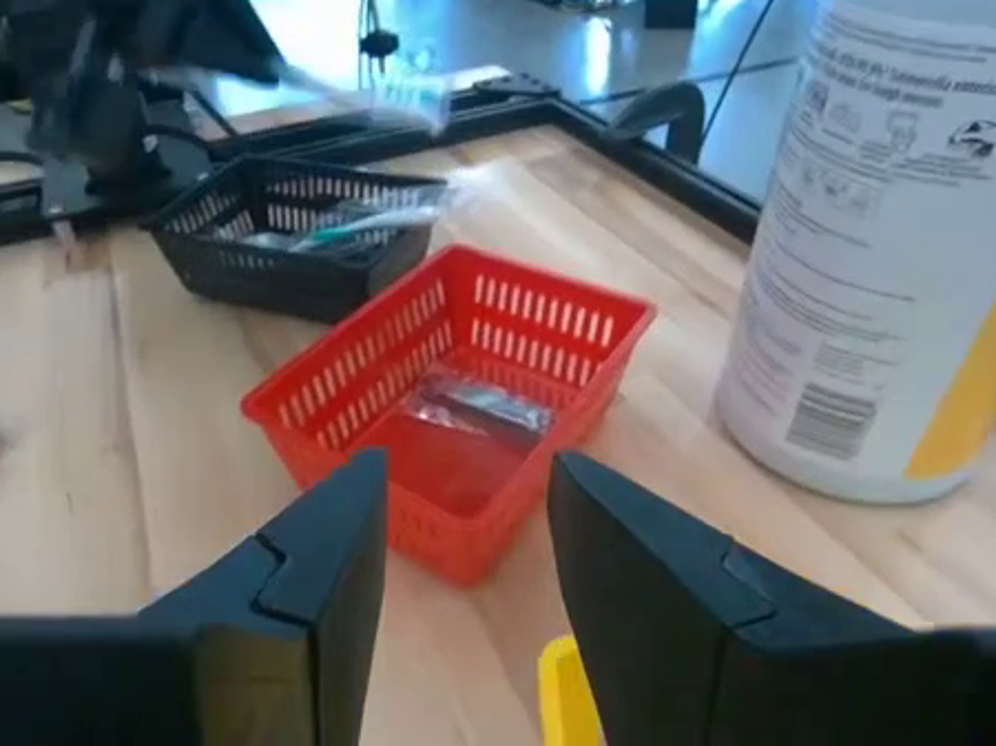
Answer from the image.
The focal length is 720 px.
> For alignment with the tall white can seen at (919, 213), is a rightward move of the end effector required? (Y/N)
Y
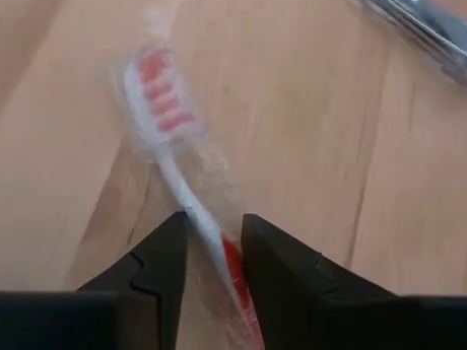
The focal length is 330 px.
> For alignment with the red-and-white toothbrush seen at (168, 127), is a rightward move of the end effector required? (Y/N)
N
